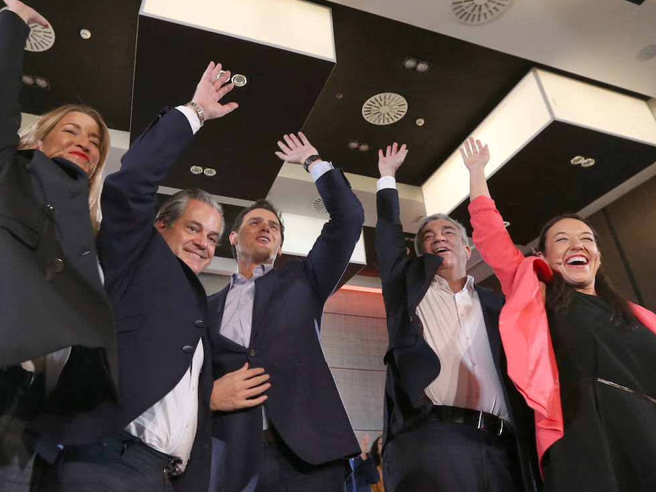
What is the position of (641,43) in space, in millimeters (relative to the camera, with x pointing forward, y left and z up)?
(3811, -2453, 1586)

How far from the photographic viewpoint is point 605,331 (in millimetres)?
1398

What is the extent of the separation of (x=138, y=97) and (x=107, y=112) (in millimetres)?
1220

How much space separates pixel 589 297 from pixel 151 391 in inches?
50.2

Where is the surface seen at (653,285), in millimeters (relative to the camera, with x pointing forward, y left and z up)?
(5131, -3480, -416)

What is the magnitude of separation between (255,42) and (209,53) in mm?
317

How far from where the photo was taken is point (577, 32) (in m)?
3.75

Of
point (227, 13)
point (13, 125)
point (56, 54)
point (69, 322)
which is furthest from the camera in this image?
point (56, 54)

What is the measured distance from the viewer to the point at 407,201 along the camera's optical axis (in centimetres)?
558

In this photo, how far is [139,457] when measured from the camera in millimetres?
1103

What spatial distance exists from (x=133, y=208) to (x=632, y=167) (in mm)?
4574

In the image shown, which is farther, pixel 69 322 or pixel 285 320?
pixel 285 320

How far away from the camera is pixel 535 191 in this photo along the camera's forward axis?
4.73m

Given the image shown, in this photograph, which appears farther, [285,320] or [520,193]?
[520,193]

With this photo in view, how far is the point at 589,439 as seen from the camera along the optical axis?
117 cm

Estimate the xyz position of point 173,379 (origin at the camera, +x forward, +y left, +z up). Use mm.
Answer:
(1147, 343, -300)

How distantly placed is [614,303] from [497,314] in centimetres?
42

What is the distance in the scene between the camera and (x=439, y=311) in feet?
6.18

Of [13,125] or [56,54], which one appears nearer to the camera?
[13,125]

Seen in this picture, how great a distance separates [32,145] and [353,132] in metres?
3.87

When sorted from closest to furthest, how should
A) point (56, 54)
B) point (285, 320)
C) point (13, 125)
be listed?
point (13, 125) → point (285, 320) → point (56, 54)

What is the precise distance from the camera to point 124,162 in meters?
1.32

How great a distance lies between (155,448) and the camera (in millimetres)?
1139
